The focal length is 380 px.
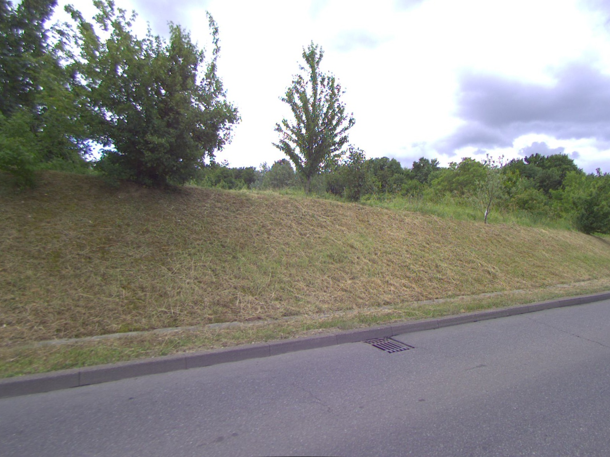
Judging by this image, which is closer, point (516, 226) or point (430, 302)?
point (430, 302)

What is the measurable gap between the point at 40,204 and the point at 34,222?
2.18 ft

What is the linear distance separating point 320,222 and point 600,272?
11343 millimetres

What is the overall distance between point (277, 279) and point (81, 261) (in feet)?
10.8

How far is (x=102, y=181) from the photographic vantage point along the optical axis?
27.0 ft

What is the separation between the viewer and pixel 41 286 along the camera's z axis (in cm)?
536

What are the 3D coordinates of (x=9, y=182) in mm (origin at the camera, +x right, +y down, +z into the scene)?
(-5592, -842, 7079)

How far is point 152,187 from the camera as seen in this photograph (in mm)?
8622

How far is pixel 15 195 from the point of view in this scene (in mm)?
6870

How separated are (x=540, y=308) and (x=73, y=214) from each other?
9.26m

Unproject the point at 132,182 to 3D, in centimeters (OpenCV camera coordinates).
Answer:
(-393, -100, 851)

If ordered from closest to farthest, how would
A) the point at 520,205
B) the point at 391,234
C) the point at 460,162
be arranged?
the point at 391,234 < the point at 520,205 < the point at 460,162

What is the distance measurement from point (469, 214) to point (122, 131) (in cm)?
1285

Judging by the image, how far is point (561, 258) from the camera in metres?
13.7

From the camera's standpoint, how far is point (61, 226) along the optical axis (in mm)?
6610

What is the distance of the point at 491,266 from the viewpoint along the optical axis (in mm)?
10819

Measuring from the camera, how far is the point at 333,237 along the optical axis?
9370 millimetres

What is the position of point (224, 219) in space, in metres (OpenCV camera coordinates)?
(-1.85, -0.21, 8.60)

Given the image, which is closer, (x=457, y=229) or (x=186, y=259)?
(x=186, y=259)

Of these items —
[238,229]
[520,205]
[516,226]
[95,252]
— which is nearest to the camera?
[95,252]

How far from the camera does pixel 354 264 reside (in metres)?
8.50

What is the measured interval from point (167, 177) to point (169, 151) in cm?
177

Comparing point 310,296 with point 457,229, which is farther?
point 457,229
